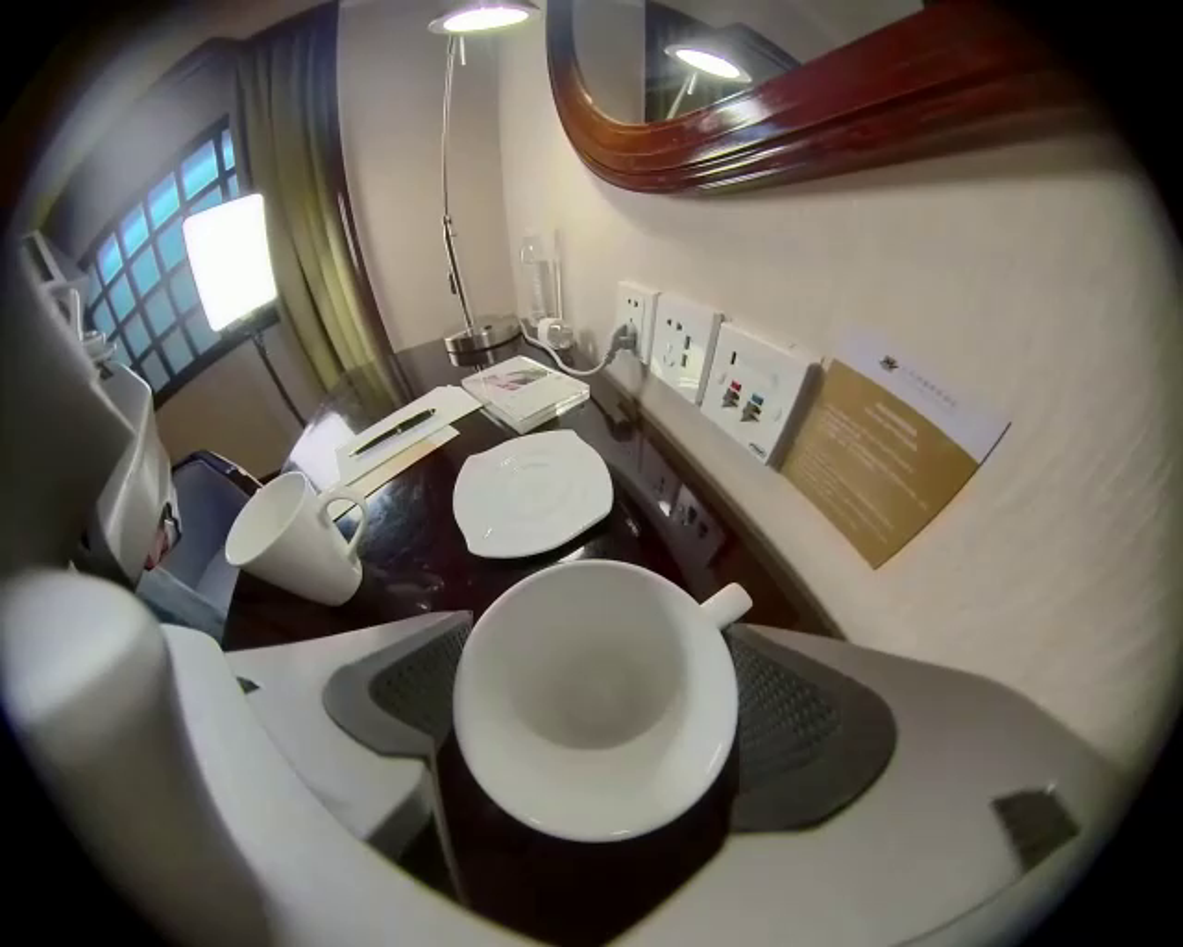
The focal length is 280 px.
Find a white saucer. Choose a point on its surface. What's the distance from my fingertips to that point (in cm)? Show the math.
Where the fingertips would meet: pixel (577, 610), depth ≈ 10.7 cm
White saucer: pixel (524, 498), depth ≈ 24.3 cm
Forward = object depth - fingertip depth = 24.3 - 10.7 = 13.6 cm
Right of the fingertips ≈ -5.6 cm
Down from the fingertips ≈ -3.7 cm
Straight-line distance = √(forward² + right² + down²) = √(13.6² + (-5.6)² + (-3.7)²) = 15.2 cm
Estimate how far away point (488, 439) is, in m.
0.32
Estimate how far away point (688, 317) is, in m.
0.23
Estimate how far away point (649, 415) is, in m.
0.35
